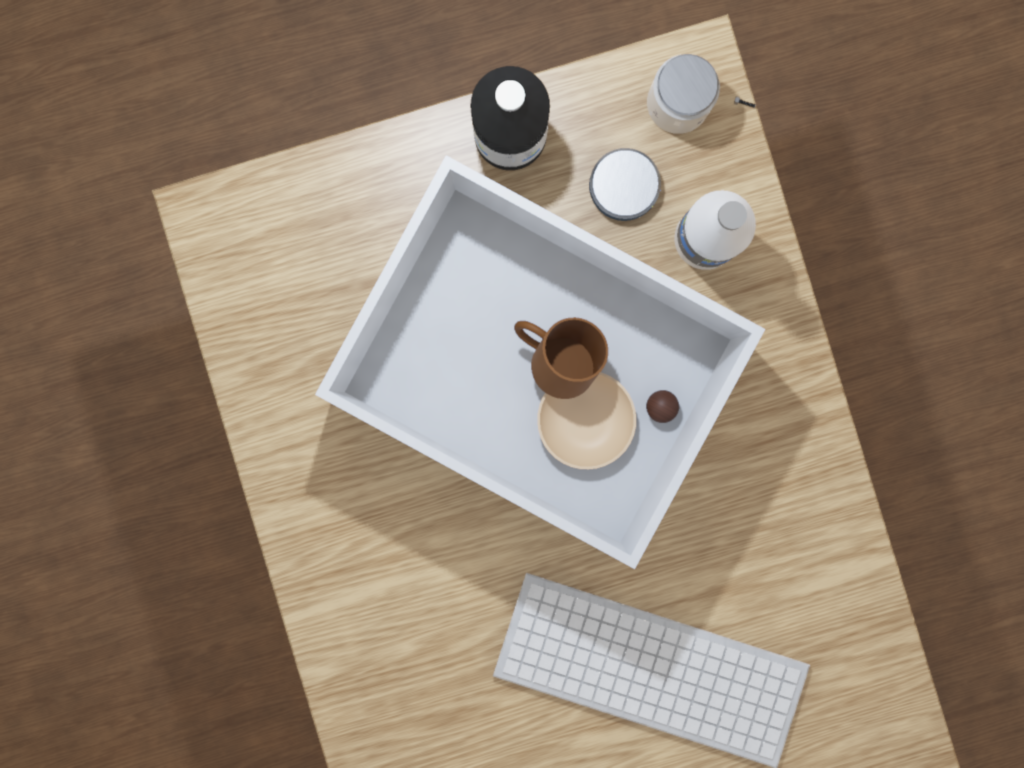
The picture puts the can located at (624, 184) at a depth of 2.4 metres.
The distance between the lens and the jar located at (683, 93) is 2.3 metres.
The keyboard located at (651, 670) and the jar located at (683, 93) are 0.7 metres apart.
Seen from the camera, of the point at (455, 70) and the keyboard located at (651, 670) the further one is the point at (455, 70).
